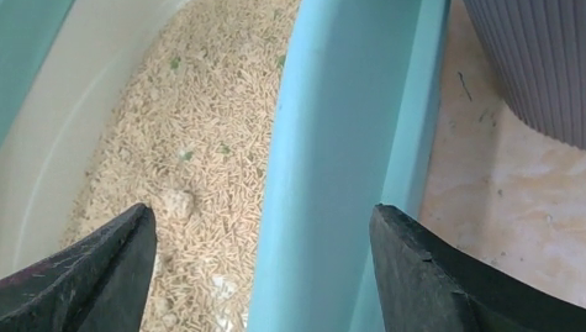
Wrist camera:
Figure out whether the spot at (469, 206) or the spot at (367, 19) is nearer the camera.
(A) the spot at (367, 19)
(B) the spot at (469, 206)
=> A
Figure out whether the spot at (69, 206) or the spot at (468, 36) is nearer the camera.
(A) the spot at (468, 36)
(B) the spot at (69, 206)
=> A
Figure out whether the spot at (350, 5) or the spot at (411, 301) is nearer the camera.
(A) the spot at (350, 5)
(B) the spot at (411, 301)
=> B
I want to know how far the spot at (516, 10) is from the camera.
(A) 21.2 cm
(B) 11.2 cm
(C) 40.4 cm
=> A
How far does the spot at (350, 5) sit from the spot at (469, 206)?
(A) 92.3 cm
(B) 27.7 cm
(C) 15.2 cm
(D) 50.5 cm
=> C
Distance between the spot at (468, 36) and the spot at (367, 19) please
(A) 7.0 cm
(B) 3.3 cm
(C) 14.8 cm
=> C
